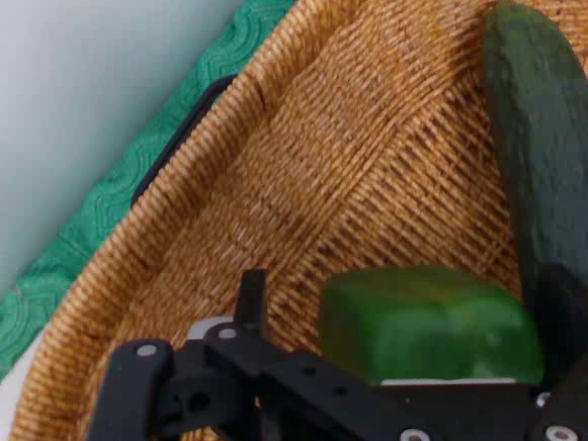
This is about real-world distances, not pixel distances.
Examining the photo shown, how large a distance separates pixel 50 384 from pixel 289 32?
134mm

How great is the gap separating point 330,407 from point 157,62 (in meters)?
0.462

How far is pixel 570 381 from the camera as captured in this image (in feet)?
0.361

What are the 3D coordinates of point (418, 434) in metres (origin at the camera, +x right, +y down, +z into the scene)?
(0.019, 0.033, 0.095)

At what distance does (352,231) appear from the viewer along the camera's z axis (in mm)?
259

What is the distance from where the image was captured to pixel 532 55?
0.229m

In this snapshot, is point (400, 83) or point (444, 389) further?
point (400, 83)

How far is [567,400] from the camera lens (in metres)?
0.104

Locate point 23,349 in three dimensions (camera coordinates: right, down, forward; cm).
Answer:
(-21.3, 10.2, 49.1)

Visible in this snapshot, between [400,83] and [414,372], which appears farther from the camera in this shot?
[400,83]

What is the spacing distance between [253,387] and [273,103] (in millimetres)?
118

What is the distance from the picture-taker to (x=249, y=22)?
53.0 cm

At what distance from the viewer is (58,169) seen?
1.615 feet

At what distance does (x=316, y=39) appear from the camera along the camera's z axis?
214mm

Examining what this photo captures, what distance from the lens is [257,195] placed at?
0.239 m

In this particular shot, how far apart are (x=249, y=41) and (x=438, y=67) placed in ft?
0.960

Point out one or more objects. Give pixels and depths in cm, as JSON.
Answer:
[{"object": "long dark green cucumber", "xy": [554, 155], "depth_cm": 21.0}, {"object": "basket floor", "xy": [382, 147], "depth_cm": 26.1}, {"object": "green pepper", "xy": [427, 323], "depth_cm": 16.3}]
